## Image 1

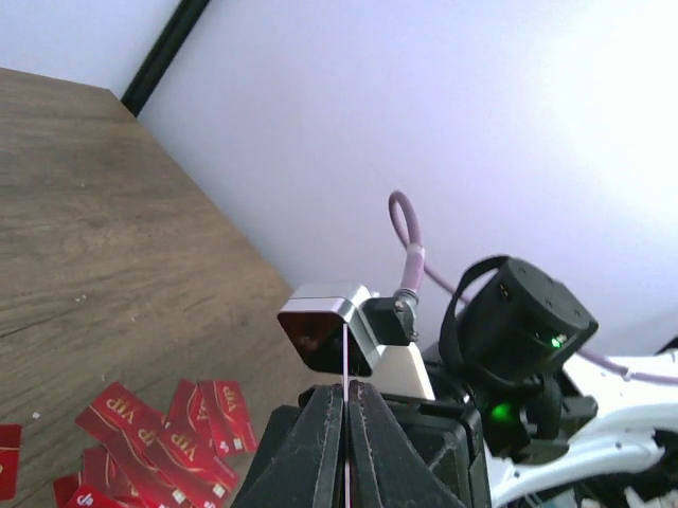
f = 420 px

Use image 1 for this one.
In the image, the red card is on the left.
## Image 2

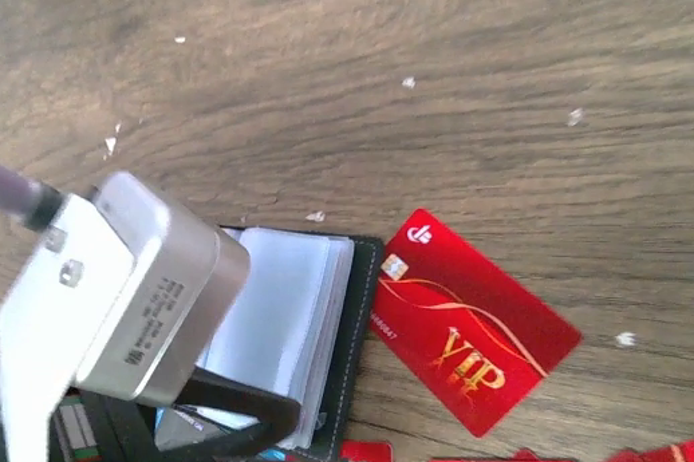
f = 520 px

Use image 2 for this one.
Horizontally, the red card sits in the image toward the right.
